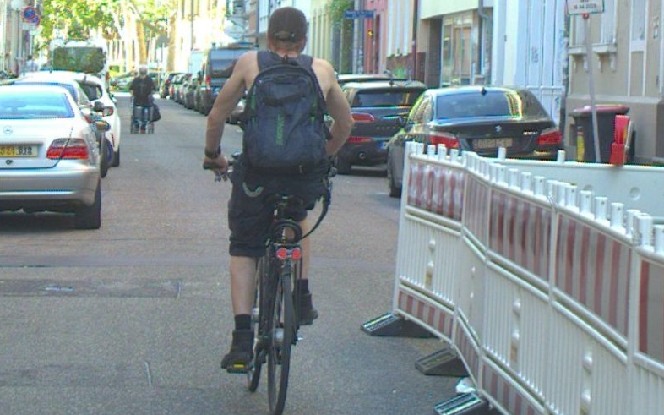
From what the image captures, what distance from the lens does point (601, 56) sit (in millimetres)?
48032

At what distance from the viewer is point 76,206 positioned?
2770 centimetres

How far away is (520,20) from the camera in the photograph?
57.5 m

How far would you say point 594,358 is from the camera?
9.82m

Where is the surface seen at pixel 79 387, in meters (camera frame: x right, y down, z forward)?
(-1.19, 0.84, 13.62)

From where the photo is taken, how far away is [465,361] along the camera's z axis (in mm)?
14617

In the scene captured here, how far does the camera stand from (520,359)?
12.0 meters

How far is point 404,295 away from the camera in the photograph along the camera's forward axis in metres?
20.0

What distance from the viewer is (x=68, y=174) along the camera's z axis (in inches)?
1055

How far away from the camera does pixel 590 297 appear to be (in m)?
9.82
